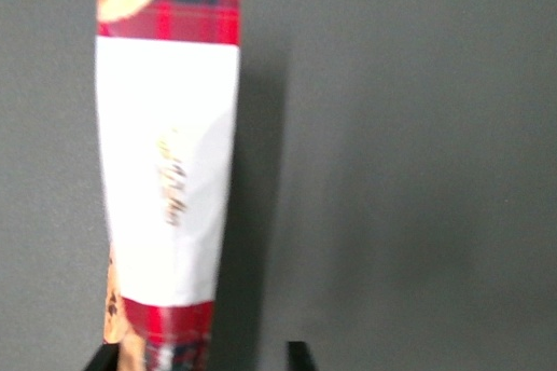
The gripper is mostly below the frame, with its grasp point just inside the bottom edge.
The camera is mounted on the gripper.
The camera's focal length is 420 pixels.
Quick one: lateral offset from the jaws to the cookie box seen at x=165, y=181?
Answer: Left by 0.7 centimeters
